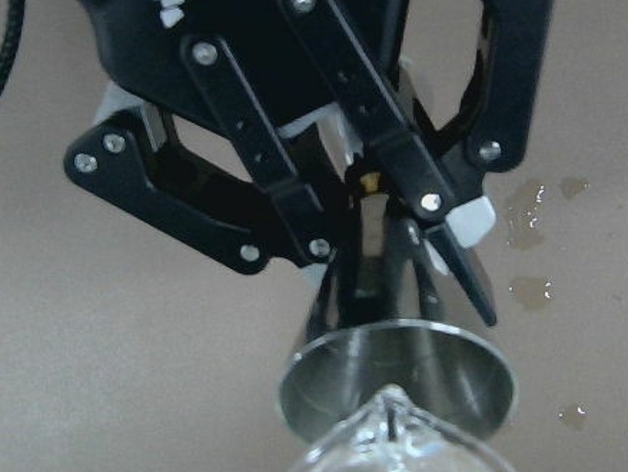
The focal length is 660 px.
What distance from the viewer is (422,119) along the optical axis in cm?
16.2

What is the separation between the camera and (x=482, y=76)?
0.15 metres

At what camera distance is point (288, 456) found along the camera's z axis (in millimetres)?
372

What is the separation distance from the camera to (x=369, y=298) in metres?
0.13

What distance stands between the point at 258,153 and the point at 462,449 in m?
0.08

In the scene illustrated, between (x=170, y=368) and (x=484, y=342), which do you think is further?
(x=170, y=368)

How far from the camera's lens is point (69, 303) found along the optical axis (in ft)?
1.25

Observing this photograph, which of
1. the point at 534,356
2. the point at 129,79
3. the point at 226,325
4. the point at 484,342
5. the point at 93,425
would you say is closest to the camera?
the point at 484,342

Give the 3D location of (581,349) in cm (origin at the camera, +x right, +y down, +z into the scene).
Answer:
(13.3, 5.7, 33.1)

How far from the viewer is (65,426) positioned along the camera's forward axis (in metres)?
0.40

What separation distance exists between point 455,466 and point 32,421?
345mm

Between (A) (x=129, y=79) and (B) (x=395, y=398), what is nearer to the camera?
(B) (x=395, y=398)

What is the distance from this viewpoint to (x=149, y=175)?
16.6 centimetres

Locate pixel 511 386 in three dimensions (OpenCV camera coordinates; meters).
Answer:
(0.039, 0.030, 0.131)

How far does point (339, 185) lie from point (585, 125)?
190 mm

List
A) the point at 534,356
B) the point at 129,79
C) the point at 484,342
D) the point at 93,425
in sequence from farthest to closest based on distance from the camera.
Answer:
the point at 93,425, the point at 534,356, the point at 129,79, the point at 484,342

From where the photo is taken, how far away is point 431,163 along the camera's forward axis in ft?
0.50

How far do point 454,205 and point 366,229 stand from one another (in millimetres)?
22

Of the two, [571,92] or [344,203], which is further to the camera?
[571,92]

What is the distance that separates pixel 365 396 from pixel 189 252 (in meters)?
0.23

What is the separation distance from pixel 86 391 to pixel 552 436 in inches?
10.11

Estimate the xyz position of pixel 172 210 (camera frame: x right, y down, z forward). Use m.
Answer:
(-0.036, -0.006, 0.170)

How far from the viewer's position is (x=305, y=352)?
13.1 centimetres
